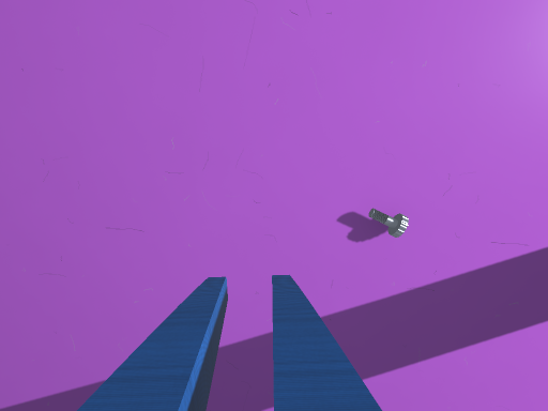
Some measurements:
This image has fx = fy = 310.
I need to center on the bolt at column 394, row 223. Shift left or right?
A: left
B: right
B
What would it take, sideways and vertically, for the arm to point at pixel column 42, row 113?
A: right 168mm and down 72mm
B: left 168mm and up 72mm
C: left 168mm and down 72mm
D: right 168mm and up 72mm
B
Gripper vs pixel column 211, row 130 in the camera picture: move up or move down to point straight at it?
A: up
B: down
A
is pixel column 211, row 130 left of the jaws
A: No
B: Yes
B
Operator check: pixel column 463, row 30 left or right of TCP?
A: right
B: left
A
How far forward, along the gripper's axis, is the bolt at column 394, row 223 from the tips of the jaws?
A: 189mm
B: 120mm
B
